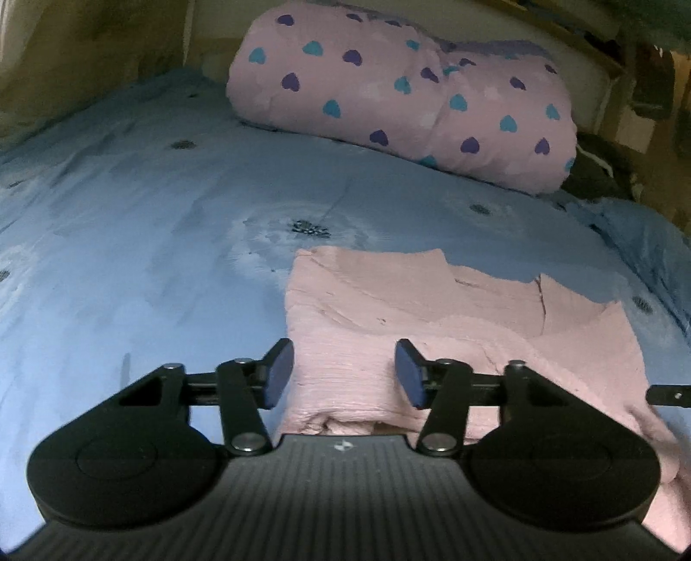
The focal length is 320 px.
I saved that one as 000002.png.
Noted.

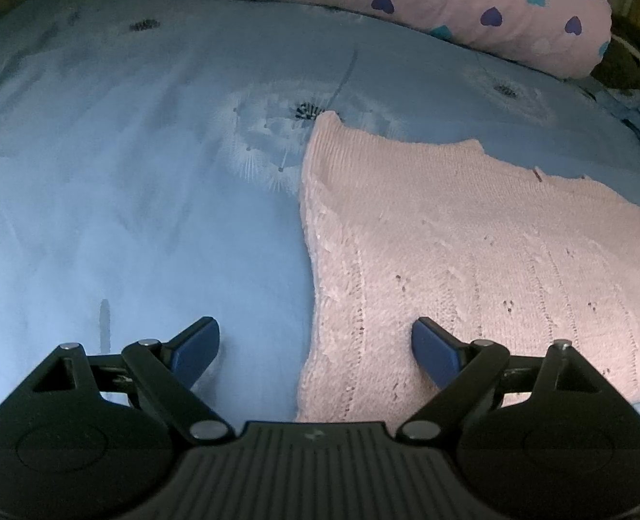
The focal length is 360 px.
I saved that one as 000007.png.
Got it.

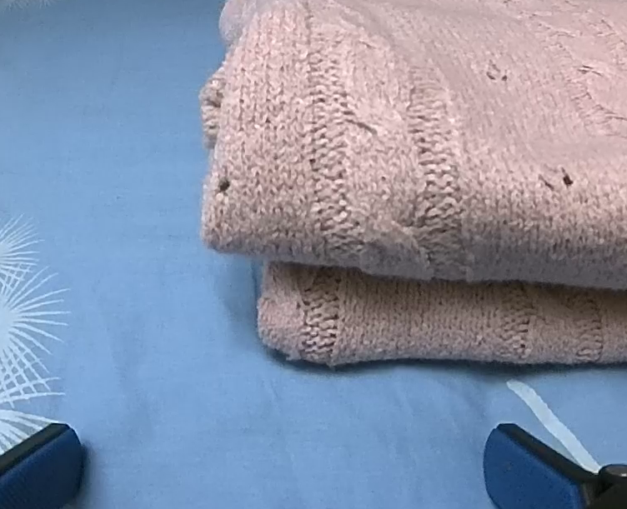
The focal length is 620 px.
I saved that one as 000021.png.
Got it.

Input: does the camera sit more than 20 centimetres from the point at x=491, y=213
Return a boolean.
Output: False
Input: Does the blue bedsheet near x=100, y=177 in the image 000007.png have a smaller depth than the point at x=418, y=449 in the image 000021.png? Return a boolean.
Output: False
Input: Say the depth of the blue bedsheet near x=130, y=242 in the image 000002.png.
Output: Roughly 29.2 centimetres
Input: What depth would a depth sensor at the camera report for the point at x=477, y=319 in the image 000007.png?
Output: Roughly 17.2 centimetres
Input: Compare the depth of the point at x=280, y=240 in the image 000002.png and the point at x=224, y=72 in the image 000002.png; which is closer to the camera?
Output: The point at x=280, y=240 in the image 000002.png
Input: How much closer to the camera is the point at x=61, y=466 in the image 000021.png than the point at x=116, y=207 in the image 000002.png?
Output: 21.5 centimetres
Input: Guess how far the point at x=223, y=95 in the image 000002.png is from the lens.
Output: Roughly 98.8 centimetres
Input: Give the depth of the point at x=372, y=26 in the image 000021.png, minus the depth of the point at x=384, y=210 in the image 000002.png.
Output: -31.8 centimetres
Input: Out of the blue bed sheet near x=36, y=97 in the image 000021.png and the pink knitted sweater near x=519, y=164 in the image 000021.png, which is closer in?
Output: The pink knitted sweater
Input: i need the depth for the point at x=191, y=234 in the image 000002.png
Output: Roughly 32.4 centimetres
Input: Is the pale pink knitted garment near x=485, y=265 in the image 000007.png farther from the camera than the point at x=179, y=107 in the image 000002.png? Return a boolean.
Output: False
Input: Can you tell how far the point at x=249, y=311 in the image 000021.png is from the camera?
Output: Roughly 17.5 centimetres
